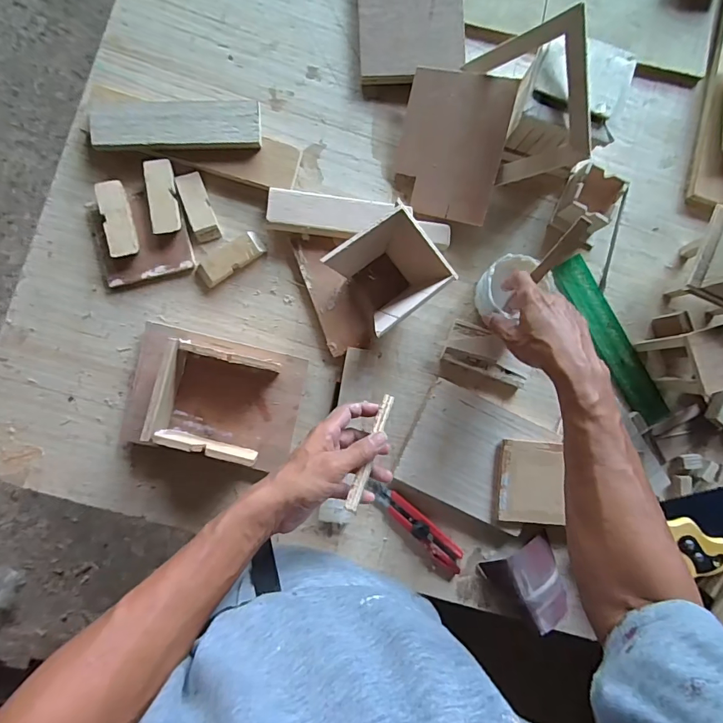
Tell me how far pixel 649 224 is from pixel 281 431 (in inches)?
23.16

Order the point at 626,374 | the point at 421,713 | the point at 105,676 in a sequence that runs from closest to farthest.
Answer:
the point at 421,713
the point at 105,676
the point at 626,374

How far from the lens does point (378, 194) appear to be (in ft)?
1.90

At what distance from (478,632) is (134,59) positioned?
1.14m

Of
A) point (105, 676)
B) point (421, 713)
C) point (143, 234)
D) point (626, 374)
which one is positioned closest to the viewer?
point (421, 713)

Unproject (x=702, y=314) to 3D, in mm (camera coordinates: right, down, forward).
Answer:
(479, -66, 605)

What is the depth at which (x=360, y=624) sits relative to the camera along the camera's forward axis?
299 mm

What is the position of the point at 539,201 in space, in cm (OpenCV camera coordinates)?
(24.9, -22.4, 60.2)

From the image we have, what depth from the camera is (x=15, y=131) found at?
4.414ft

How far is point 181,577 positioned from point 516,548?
0.42 m

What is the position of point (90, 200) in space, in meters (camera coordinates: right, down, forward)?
(-0.346, -0.206, 0.551)

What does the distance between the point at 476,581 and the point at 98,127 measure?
2.455ft

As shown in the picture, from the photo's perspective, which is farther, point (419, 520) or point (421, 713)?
point (419, 520)

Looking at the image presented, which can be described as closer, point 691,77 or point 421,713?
point 421,713

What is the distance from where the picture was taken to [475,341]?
1.852 ft

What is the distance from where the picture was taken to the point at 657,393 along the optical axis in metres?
0.60

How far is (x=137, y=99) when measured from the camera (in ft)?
1.76

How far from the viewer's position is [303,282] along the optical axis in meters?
0.56

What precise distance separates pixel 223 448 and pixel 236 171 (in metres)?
0.35

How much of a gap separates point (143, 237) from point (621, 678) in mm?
634

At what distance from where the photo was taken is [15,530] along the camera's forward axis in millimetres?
1277

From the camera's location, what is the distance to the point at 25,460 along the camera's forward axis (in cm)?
53.3
